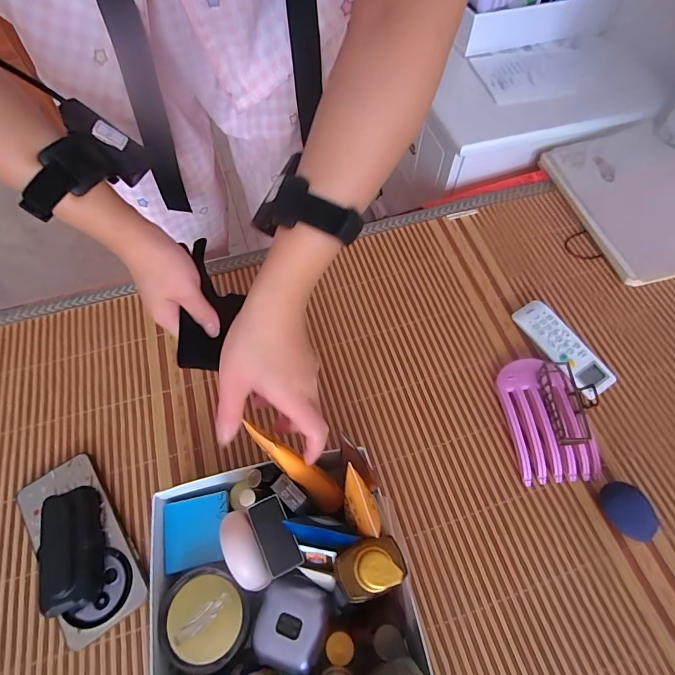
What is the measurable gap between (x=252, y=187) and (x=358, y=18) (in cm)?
31.6

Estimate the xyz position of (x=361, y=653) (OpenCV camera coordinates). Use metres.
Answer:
(0.020, 0.256, 0.321)

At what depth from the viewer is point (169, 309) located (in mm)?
350

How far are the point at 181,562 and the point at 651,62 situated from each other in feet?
3.160

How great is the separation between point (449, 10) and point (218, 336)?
0.298 m

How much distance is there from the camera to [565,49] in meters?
0.706

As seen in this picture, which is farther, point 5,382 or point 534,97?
point 534,97

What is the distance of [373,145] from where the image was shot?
26.7 centimetres

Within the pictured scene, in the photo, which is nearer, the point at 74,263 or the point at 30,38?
the point at 30,38

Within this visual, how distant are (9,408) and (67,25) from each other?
0.471 metres

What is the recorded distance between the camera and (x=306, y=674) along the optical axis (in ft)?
1.043

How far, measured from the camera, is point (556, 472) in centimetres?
42.9

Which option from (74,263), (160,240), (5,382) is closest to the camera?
(160,240)

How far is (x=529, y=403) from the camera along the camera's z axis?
1.503 feet

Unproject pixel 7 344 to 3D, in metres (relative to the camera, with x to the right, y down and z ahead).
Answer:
(-0.469, 0.010, 0.559)

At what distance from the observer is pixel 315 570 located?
0.319 metres

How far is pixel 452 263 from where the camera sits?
581mm

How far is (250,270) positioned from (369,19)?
0.365 metres

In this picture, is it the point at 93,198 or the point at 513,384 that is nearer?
the point at 93,198

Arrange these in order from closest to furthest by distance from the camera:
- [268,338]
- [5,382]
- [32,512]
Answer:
[268,338] → [32,512] → [5,382]

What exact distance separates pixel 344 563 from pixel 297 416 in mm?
116

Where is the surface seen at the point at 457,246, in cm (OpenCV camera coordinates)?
(17.5, -13.3, 59.2)

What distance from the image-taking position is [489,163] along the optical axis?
2.225ft
